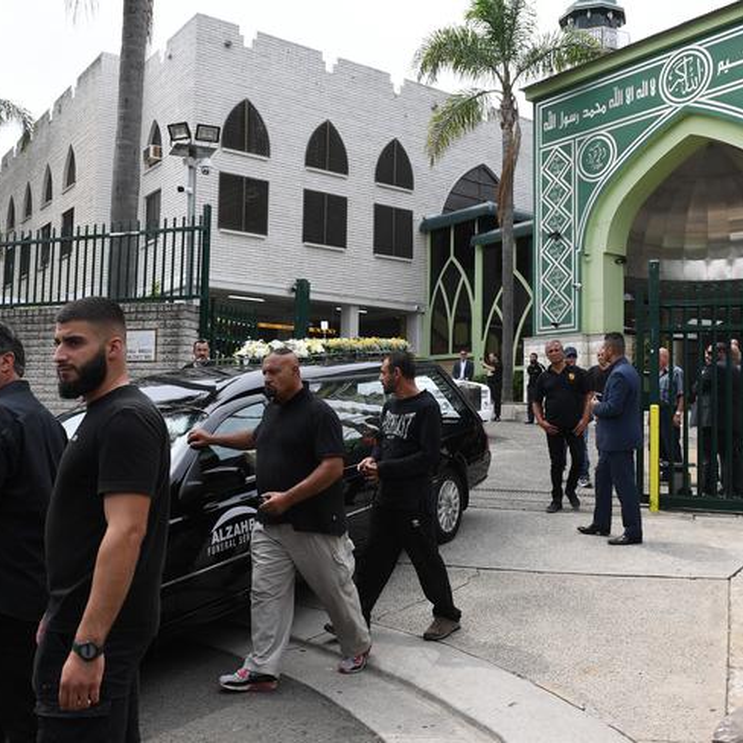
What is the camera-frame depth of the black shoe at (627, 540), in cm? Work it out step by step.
Edge pixels: (607, 539), (642, 539)
Physical span across the line of sight ≈ 29.2 cm
Span in the image = 642 - 607 = 35 px
Focal length ≈ 830 px
Depth = focal length * physical span / span in the image = 830 * 29.2 / 35 = 692.5 cm
